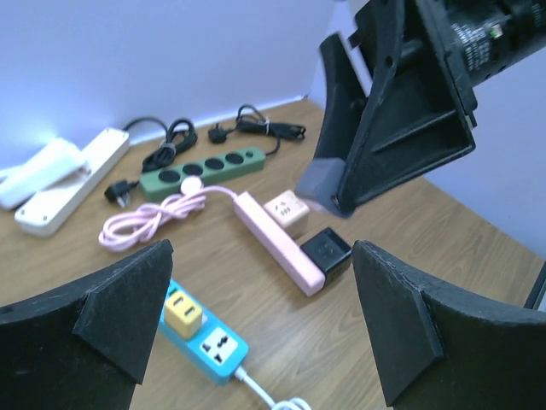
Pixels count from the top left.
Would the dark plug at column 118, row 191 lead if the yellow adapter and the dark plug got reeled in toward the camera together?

no

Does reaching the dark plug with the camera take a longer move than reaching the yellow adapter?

yes

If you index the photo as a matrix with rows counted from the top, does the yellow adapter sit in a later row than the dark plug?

yes

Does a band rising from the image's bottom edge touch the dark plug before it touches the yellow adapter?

no

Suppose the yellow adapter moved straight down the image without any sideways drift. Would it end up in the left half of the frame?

yes

